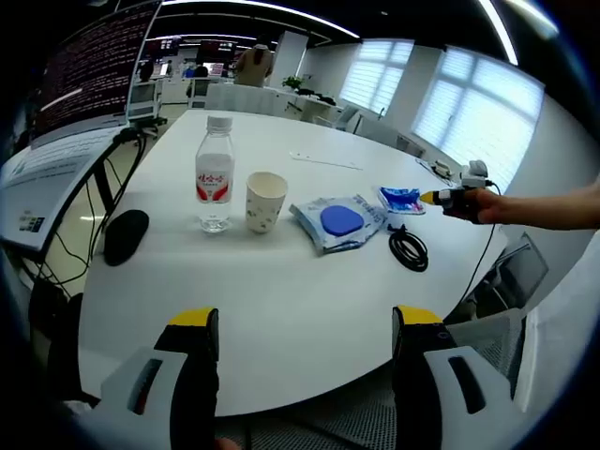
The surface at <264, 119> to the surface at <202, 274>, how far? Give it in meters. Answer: 0.915 meters.
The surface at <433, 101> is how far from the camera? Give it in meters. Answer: 2.122 meters.
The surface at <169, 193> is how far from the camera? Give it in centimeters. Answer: 31.3 centimeters.
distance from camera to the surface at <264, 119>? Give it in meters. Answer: 0.910 meters.
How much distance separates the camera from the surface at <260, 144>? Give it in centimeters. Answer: 61.0 centimeters.
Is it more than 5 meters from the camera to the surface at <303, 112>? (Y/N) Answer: N.
